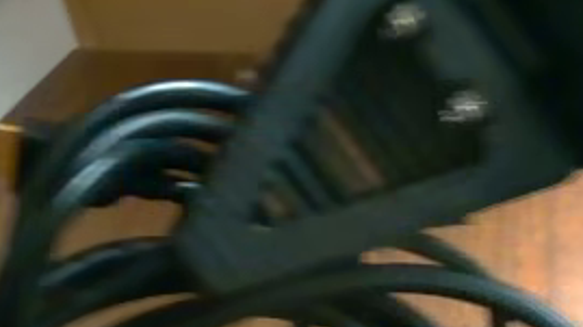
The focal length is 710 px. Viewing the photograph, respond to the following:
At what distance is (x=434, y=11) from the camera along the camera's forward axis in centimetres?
14.2

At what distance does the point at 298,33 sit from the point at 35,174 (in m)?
0.057

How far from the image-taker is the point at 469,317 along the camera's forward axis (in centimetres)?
56.0

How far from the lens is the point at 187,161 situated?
138 mm

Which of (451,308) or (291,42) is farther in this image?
(451,308)

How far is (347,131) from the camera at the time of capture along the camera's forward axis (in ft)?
0.475

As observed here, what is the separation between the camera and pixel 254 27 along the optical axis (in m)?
0.944

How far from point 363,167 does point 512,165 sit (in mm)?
30

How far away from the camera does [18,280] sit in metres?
0.117

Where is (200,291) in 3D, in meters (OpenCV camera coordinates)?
(-0.018, 0.025, 0.135)

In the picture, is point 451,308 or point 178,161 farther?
point 451,308

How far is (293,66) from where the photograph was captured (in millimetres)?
138

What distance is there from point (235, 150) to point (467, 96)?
4.8 cm

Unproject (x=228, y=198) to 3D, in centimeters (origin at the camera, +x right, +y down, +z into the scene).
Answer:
(-1.2, 0.7, 13.4)

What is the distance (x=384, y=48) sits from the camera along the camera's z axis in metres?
0.144

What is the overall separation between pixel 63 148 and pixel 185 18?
0.872 meters

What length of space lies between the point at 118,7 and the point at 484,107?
0.922 m

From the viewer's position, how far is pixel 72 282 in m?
0.127

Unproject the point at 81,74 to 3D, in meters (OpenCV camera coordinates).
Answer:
(-0.294, -0.124, 0.975)

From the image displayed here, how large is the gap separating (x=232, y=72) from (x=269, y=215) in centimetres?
79.9
